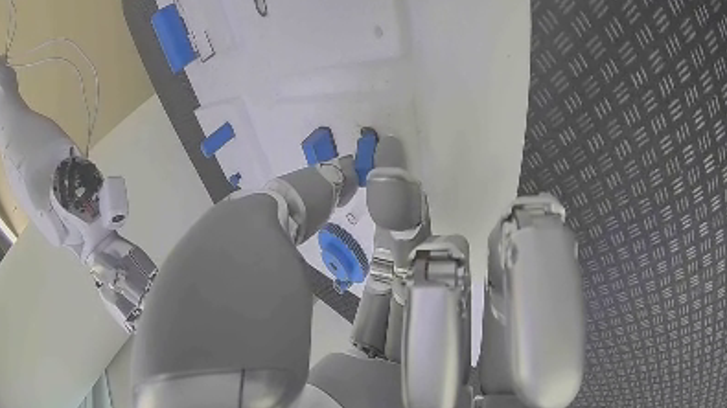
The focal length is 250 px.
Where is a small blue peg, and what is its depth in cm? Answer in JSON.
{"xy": [321, 147], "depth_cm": 14.7}
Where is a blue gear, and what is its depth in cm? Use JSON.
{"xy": [337, 252], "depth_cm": 23.3}
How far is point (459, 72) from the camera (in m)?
0.09
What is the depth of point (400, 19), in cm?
8.5
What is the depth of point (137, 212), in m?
1.14
